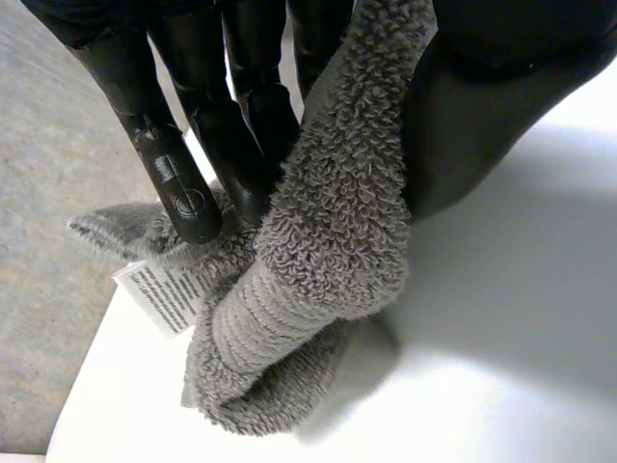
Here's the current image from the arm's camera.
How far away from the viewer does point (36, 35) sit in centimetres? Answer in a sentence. The distance between the lens and point (36, 35) is 55.2 cm.
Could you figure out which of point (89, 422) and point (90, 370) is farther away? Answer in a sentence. Depth comparison of point (89, 422) and point (90, 370): the farther is point (90, 370).
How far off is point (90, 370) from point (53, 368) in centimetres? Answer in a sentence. The distance of point (53, 368) from point (90, 370) is about 8.5 cm.
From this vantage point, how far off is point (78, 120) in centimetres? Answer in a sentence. Point (78, 120) appears at a camera distance of 58.8 cm.
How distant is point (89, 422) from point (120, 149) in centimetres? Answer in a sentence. distance from point (120, 149) to point (89, 422) is roughly 40.8 cm
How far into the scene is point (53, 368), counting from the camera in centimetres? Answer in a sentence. The camera is separated from point (53, 368) by 59.7 cm.
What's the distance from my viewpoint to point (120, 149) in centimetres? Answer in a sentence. In camera coordinates, point (120, 149) has a depth of 62.3 cm.
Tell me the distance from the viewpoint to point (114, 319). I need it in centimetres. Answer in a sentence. In camera coordinates, point (114, 319) has a depth of 57.5 cm.
